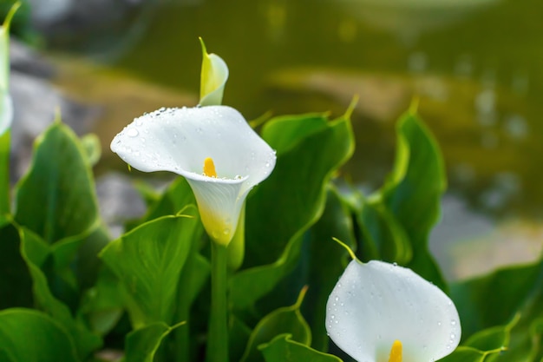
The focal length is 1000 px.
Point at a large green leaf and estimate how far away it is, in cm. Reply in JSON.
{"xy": [288, 200], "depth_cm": 83.8}
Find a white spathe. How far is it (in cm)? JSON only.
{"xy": [191, 151], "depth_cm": 65.3}
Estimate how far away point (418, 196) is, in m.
0.900
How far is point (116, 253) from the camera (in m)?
0.701
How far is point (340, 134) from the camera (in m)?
0.824
